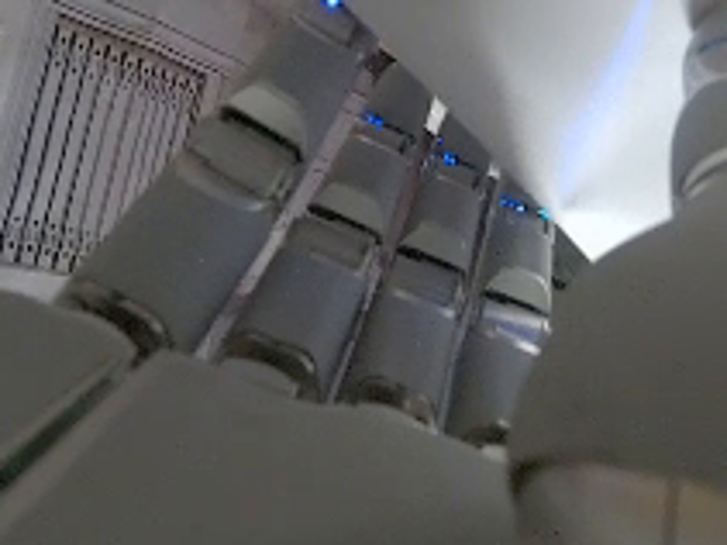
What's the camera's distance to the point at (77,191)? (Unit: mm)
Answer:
682 mm, roughly.
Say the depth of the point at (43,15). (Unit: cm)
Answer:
About 63.5 cm from the camera.
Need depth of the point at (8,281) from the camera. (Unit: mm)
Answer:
661 mm, roughly.
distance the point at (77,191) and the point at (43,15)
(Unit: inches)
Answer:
I get 5.1 in.
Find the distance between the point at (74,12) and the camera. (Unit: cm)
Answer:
The depth is 64.8 cm.
